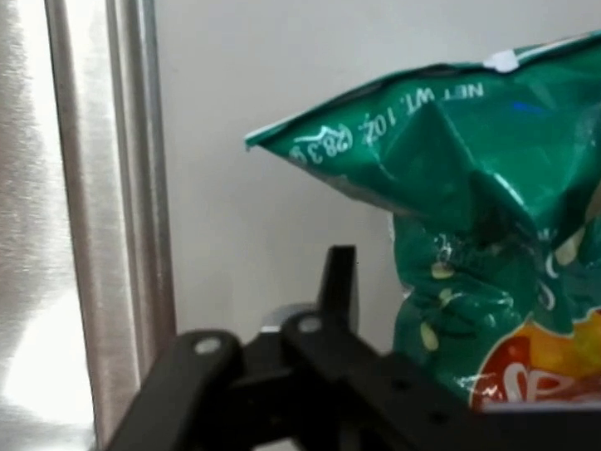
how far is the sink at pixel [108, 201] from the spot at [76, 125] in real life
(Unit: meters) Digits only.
0.027
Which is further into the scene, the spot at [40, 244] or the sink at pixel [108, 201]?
spot at [40, 244]
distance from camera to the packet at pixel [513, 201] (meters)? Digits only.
0.130
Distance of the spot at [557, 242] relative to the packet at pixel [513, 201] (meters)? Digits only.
0.016
